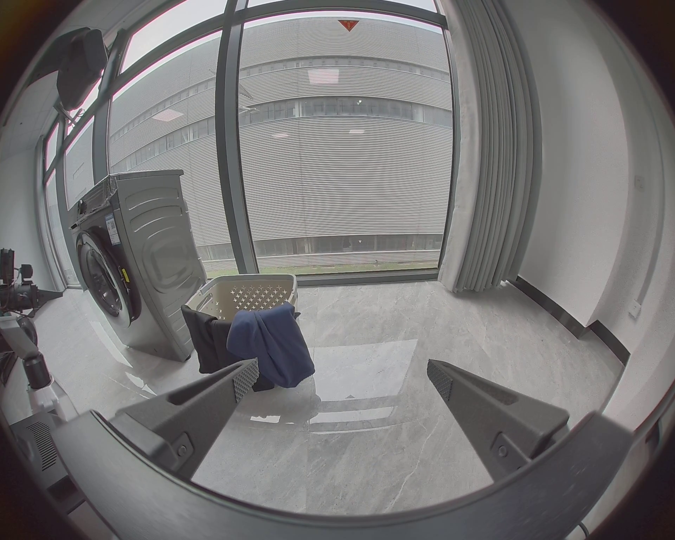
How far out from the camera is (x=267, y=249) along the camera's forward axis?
1.254 m

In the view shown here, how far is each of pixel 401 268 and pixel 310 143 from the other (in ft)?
3.555

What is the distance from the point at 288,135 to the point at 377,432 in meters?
1.483

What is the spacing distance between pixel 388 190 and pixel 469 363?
108.4 centimetres

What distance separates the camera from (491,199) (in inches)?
33.36

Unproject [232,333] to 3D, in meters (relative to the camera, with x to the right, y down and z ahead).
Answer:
(-0.289, 0.174, 0.446)

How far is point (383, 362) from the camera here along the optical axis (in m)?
0.705

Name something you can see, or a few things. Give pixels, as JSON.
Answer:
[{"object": "dark skirting board", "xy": [563, 316]}, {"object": "white wall", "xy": [597, 176]}]

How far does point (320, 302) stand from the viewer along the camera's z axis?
112.1cm

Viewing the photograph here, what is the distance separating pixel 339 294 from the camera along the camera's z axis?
119.3 cm

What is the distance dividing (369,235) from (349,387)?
95.5 cm

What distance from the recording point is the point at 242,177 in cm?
102.3

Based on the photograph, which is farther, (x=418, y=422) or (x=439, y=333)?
(x=439, y=333)

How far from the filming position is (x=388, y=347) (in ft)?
2.552

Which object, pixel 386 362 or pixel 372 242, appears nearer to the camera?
pixel 386 362

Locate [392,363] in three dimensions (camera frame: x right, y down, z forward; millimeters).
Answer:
(228, 393, 701)

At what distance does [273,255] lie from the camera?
1277 millimetres

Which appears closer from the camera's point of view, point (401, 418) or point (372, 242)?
point (401, 418)
